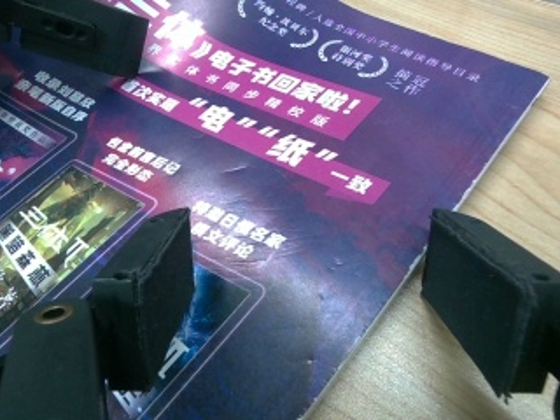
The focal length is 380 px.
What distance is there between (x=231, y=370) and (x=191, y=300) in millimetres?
21

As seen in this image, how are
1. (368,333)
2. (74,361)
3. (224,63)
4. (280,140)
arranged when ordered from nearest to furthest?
(74,361)
(368,333)
(280,140)
(224,63)

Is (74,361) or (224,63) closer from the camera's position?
(74,361)

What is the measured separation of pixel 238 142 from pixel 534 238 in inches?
3.72

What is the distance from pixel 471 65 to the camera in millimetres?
135

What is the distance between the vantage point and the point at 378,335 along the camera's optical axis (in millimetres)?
100

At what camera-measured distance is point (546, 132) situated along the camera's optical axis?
12.7cm

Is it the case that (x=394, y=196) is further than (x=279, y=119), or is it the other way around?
(x=279, y=119)

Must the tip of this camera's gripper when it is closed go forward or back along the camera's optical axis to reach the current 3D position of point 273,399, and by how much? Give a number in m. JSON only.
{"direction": "back", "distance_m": 0.024}

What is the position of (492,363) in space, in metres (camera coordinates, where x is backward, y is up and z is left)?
(-0.069, -0.028, -0.039)

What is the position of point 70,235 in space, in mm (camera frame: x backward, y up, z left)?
(-119, -8, 66)

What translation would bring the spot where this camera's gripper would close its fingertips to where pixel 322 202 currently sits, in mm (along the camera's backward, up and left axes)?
(-2, 11, -5)

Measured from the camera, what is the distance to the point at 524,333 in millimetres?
62

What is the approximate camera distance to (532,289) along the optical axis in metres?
0.061

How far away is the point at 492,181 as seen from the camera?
120 millimetres

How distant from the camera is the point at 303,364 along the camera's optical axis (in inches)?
3.62

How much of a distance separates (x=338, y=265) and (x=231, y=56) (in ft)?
0.322

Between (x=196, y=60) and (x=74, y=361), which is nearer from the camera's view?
(x=74, y=361)

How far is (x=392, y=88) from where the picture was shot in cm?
13.4

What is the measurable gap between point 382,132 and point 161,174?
0.244 feet

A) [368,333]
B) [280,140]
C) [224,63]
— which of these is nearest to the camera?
[368,333]

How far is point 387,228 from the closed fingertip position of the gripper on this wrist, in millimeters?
24

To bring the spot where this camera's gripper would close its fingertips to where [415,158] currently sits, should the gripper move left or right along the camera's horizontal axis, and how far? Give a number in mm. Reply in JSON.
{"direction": "right", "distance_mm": 34}

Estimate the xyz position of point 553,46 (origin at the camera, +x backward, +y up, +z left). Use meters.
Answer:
(-0.147, 0.063, -0.106)

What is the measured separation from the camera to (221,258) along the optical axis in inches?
4.28

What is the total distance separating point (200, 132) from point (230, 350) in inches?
2.99

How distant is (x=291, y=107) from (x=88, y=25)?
0.076 metres
